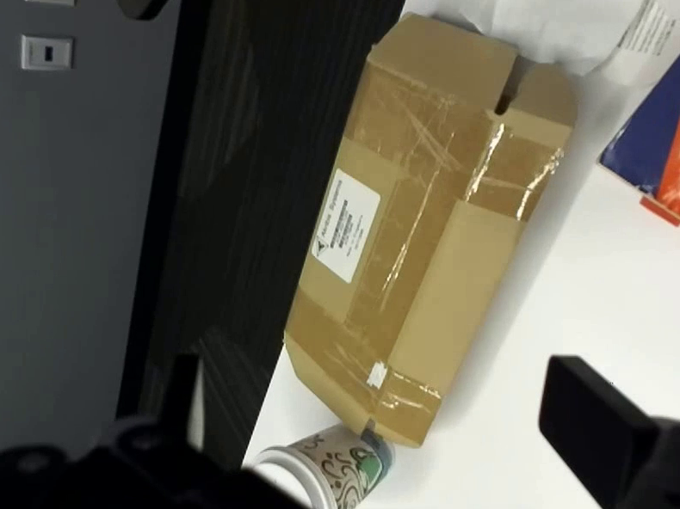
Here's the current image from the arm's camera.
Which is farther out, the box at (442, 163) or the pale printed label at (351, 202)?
The pale printed label
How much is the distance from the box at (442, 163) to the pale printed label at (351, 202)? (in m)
0.085 m
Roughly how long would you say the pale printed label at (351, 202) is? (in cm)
7.1 cm
